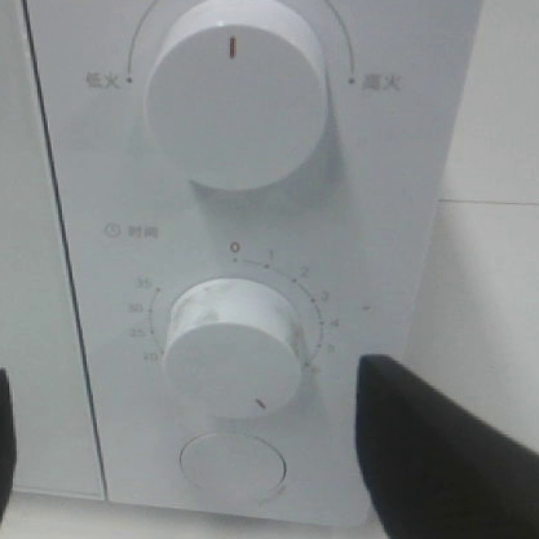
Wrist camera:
In a Cartesian frame with y pointing up over the image, would subtracting the y of the round button near [235, 464] from the y of the power knob give a negative or positive number?
positive

Relative to the round button near [235, 464], does the power knob belong to the background or the foreground of the shot?
the foreground

Does the power knob fall short of being as far from the camera as the round button near [235, 464]?
yes

Trimming the image upward from its lower edge, which of the power knob or the round button near [235, 464] is the first to be trimmed off?
the round button

